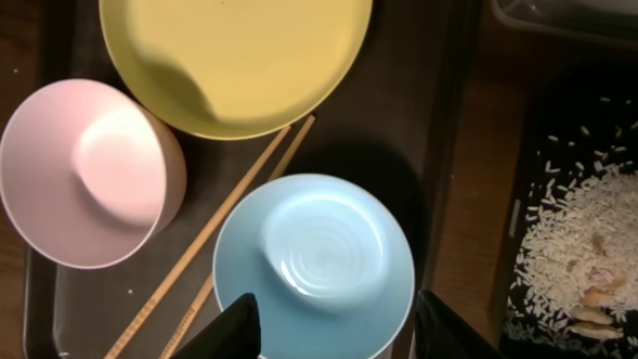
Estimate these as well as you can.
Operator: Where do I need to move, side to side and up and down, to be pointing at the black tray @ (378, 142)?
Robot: Pointing the fingers straight at the black tray @ (378, 142) calls for a shift of 0.032 m right and 0.003 m up.
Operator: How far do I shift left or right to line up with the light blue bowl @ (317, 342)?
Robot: Centering the tool tip on the light blue bowl @ (317, 342) calls for a sideways translation of 0.009 m left.
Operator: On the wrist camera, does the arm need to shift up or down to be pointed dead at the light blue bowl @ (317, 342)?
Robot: To point right at the light blue bowl @ (317, 342), the image-frame shift for the gripper is down.
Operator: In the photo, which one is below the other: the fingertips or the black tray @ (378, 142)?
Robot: The fingertips appear below the black tray @ (378, 142) in the photo.
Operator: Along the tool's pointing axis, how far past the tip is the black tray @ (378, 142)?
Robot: The approach depth from the fingertips to the black tray @ (378, 142) is about 0.163 m.
